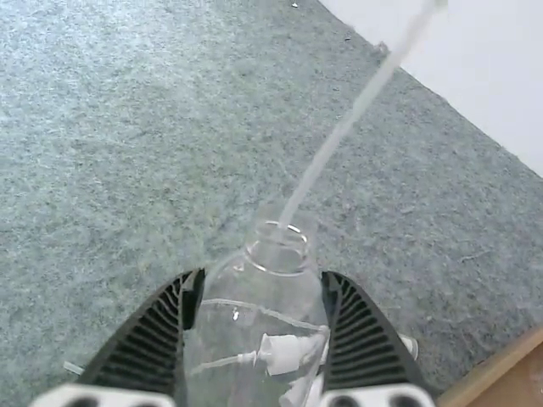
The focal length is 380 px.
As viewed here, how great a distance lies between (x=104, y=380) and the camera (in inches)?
3.02

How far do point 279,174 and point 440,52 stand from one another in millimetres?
269

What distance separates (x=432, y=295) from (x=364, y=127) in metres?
0.168

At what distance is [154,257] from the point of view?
0.792 ft

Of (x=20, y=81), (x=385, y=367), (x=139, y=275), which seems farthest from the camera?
(x=20, y=81)

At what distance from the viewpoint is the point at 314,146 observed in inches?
12.97

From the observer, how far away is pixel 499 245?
31.2 centimetres

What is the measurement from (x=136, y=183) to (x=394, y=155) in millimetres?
222

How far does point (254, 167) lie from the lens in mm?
300

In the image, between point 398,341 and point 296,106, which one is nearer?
point 398,341

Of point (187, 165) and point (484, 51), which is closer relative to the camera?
point (187, 165)

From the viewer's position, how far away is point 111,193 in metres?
0.262

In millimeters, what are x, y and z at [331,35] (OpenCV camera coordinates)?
(61, -199, 451)

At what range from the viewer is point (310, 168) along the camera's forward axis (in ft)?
1.027

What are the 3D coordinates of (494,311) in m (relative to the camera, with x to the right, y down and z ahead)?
(0.151, 0.075, 0.270)

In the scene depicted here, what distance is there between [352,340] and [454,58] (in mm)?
422

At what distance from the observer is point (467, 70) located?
1.376 feet

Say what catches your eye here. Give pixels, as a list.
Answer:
- thin tube [356, 111]
- clear bottle [255, 318]
